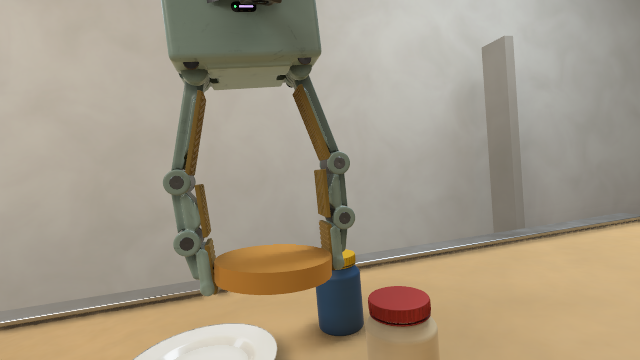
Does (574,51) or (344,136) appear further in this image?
(574,51)

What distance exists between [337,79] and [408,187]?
79.9cm

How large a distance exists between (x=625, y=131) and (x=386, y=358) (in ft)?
10.547

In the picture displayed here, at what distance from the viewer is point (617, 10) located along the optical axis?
247.7 centimetres

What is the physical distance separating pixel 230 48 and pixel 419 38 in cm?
209.9

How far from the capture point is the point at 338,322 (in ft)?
1.760

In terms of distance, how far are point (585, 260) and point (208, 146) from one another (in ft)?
5.310

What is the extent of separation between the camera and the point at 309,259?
0.270 metres

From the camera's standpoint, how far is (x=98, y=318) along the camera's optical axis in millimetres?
702

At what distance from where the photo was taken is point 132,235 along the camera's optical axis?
166.2 cm

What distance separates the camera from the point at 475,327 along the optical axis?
53.4cm

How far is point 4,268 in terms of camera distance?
5.011 ft

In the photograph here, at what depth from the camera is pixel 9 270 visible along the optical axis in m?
1.532

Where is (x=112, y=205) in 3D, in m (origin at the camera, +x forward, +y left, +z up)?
(1.637, 1.047, -0.129)

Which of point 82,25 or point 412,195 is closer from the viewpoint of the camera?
point 82,25

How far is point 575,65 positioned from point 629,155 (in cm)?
85.6

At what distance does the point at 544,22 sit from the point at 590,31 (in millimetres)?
431

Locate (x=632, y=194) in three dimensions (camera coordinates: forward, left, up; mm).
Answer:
(2542, -2448, -114)

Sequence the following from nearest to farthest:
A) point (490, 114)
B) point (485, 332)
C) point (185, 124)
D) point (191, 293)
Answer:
1. point (185, 124)
2. point (485, 332)
3. point (191, 293)
4. point (490, 114)

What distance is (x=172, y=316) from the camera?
26.76 inches

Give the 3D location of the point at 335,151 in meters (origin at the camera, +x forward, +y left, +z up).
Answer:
(0.301, -0.014, 0.026)

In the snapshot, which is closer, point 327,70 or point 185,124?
point 185,124

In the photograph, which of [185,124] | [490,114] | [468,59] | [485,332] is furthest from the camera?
[468,59]
